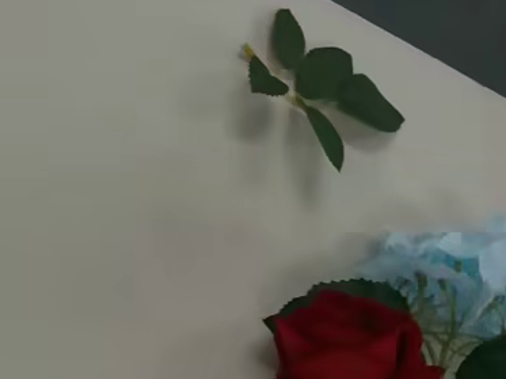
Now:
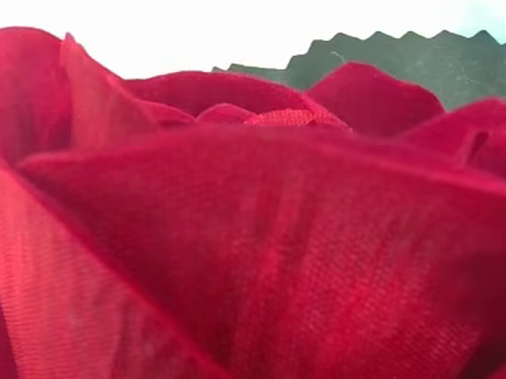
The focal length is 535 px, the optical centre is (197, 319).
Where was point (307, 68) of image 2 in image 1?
[312, 293]
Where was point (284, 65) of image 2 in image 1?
[306, 294]
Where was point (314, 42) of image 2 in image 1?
[312, 284]
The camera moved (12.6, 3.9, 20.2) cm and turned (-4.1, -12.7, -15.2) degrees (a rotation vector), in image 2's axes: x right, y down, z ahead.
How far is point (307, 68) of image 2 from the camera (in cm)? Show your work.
Same point in image 1: (312, 293)
Lens distortion: small
With the camera's turn undone = (312, 293) rotated by (4.1, 12.7, 15.2) degrees = (452, 301)
Parallax in y = 301 - 68 = 233 px
Pixels from centre = 301 - 319 = -18 px
Depth = (focal length * move down - pixels from centre * move ahead) / parallax = (535 * 3.9 - (-18) * 20.2) / 233 = (2086.5 - (-363.6)) / 233 = 2450.1 / 233 = 10.5 cm
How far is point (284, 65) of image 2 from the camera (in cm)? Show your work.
Same point in image 1: (306, 294)
Lens distortion: small
With the camera's turn undone = (306, 294) rotated by (4.1, 12.7, 15.2) degrees = (445, 301)
Parallax in y = 301 - 65 = 236 px
Pixels from centre = 301 - 319 = -18 px
Depth = (focal length * move down - pixels from centre * move ahead) / parallax = (535 * 3.9 - (-18) * 20.2) / 236 = (2086.5 - (-363.6)) / 236 = 2450.1 / 236 = 10.4 cm
